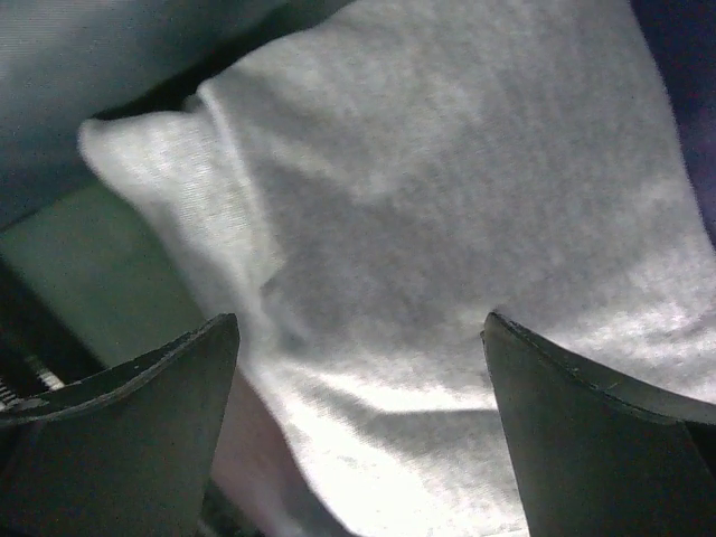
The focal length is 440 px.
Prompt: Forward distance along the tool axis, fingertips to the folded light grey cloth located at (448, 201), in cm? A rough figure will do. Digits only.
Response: 2

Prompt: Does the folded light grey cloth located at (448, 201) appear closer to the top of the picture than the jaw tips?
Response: yep

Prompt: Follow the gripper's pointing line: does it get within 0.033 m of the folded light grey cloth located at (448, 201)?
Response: nope

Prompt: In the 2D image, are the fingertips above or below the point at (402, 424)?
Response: above

